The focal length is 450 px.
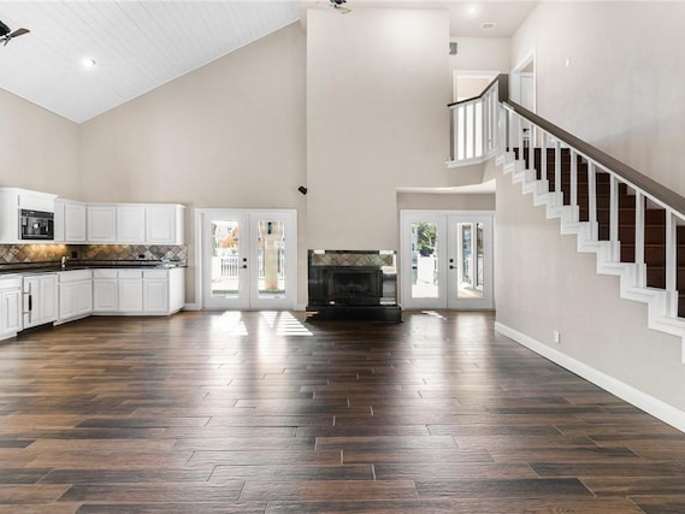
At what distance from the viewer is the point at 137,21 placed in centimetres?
664

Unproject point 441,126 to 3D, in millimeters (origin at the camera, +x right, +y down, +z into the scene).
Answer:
(1740, -2290, 7864)

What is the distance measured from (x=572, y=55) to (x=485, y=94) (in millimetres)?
1277

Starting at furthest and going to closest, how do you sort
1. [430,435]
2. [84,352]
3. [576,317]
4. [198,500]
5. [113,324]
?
1. [113,324]
2. [84,352]
3. [576,317]
4. [430,435]
5. [198,500]

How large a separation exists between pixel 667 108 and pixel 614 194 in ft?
4.62

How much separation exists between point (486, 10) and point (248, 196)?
5577mm

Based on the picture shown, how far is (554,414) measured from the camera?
3310 mm

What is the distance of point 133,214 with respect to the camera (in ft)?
27.5

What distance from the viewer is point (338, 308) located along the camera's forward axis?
25.1 feet

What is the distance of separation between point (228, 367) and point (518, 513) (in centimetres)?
323

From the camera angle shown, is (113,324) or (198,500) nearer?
(198,500)

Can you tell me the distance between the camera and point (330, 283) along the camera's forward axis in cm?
778

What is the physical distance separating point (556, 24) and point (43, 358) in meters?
8.46

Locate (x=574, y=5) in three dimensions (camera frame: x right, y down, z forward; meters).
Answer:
(3.32, -3.60, 6.38)

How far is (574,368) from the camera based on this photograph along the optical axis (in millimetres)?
4377

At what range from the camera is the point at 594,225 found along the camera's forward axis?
405cm

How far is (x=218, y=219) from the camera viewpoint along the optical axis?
9.01 m

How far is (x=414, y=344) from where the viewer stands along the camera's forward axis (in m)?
5.70

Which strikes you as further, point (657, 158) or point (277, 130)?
point (277, 130)

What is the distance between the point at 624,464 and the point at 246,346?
4.20 metres

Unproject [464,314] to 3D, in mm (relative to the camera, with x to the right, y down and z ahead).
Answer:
(2244, 1066, 8233)

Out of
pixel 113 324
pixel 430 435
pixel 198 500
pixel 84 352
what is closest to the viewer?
pixel 198 500

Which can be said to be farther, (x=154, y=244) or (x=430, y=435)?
(x=154, y=244)
